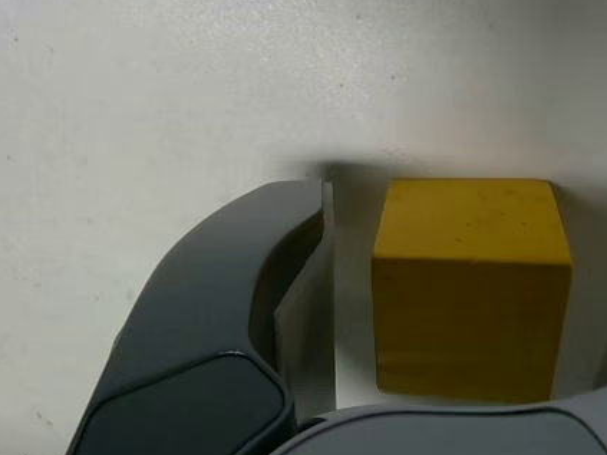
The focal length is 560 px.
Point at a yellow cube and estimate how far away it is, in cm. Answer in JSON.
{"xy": [471, 263], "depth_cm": 10.7}
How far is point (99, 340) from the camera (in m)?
0.20
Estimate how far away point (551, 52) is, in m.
0.12
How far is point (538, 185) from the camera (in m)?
0.13
